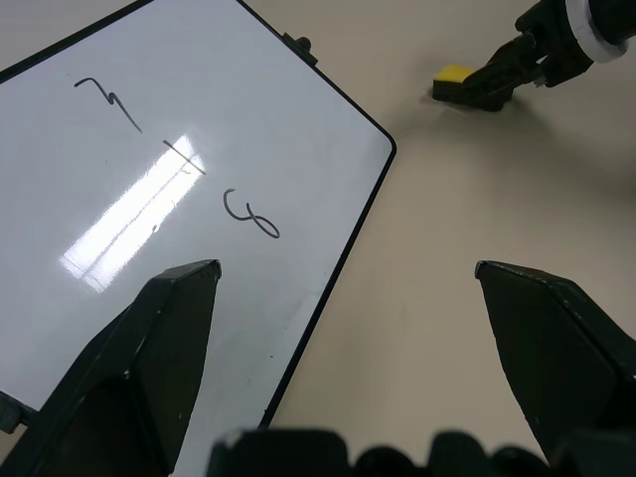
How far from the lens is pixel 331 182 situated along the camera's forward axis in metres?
0.274

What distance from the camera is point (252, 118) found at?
0.842 feet

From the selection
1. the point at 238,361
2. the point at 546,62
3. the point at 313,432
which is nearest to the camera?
the point at 313,432

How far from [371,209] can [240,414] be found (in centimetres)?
17.3

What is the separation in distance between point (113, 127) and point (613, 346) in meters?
0.224

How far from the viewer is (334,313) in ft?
0.821

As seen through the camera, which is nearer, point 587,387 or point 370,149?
point 587,387

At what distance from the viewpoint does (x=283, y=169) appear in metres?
0.258

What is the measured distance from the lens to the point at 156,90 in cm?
22.5

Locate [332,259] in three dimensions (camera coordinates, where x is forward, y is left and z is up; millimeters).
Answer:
(255, -11, -12)

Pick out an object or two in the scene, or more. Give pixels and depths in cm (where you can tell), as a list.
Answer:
- drawings (185, 158)
- eraser (455, 75): 34.3 cm

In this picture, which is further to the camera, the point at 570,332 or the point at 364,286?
the point at 364,286

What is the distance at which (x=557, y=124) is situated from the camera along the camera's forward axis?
343mm

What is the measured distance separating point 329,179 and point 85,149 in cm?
14.8

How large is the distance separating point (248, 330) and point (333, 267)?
71 mm

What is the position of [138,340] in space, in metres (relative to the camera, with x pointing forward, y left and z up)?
(0.062, 0.028, -0.016)

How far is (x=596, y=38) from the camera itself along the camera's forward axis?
0.250 metres

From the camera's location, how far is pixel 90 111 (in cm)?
20.1
